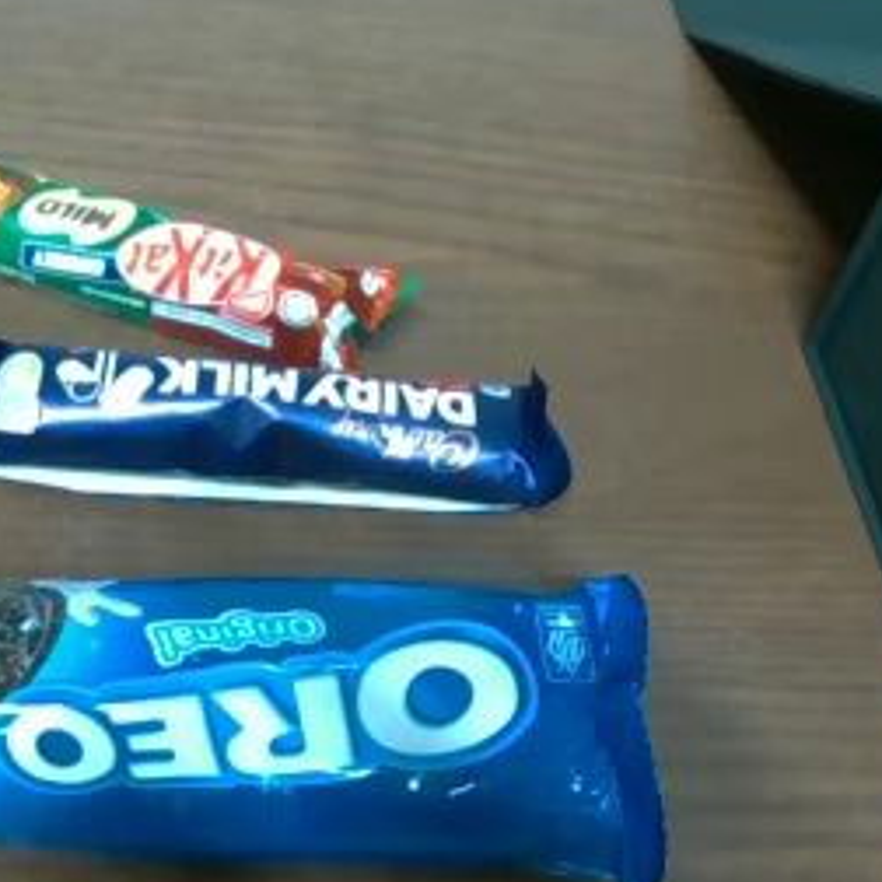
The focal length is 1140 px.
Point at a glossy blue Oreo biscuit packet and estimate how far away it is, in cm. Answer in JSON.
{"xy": [173, 719], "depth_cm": 18.7}
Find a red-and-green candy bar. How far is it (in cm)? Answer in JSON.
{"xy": [183, 274], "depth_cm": 28.2}
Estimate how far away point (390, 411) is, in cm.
26.1
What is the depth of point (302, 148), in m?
0.36
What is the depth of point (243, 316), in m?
0.28
